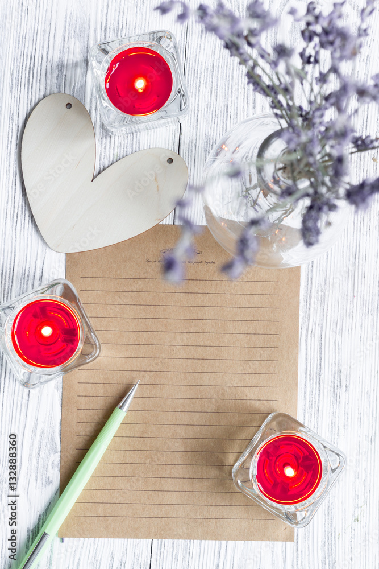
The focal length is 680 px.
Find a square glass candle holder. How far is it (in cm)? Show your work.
Position in the image: (288, 469)
Endpoints: (259, 429), (316, 508)
Size in pixels = sqrt((316 - 259)**2 + (508 - 429)**2) = 97 px
True size ~ 5.8 cm
Depth = focal length * true size / size in pixels = 680 * 5.8 / 97 = 40.7 cm
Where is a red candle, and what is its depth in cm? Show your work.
Position in the image: (288, 469)
Endpoints: (285, 435), (290, 503)
Size in pixels = sqrt((290 - 285)**2 + (503 - 435)**2) = 68 px
True size ~ 4.1 cm
Depth = focal length * true size / size in pixels = 680 * 4.1 / 68 = 41.0 cm
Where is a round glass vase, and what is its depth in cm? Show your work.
Position in the image: (261, 196)
Endpoints: (223, 137), (303, 263)
Size in pixels = sqrt((303 - 223)**2 + (263 - 137)**2) = 149 px
True size ~ 7.9 cm
Depth = focal length * true size / size in pixels = 680 * 7.9 / 149 = 36.1 cm
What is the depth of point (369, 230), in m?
0.429
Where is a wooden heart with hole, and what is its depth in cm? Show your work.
Position in the image: (83, 195)
Endpoints: (22, 143), (162, 219)
Size in pixels = sqrt((162 - 22)**2 + (219 - 143)**2) = 159 px
True size ~ 9.7 cm
Depth = focal length * true size / size in pixels = 680 * 9.7 / 159 = 41.5 cm
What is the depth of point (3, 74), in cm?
42.1
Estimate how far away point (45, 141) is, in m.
0.418
